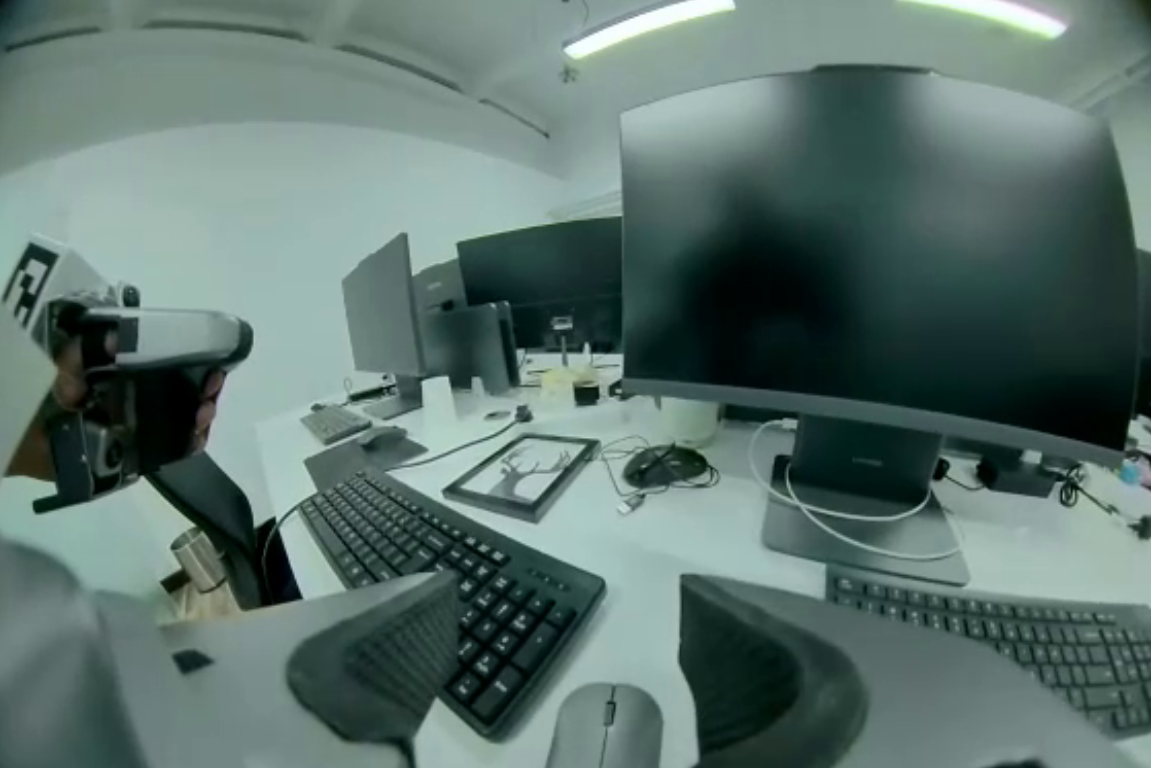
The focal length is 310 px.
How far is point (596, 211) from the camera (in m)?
3.11
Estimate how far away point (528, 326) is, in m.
0.95
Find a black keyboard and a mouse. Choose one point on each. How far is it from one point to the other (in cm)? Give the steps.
Black keyboard: at (524, 604), depth ≈ 21.2 cm
Mouse: at (666, 464), depth ≈ 36.9 cm
Gap across the image ≈ 17.3 cm
Depth gap = 36.9 - 21.2 = 15.7 cm
Straight-line distance = √(gap across the image² + depth gap²) = √(17.3² + 15.7²) = 23.4 cm
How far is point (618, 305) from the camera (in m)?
0.89
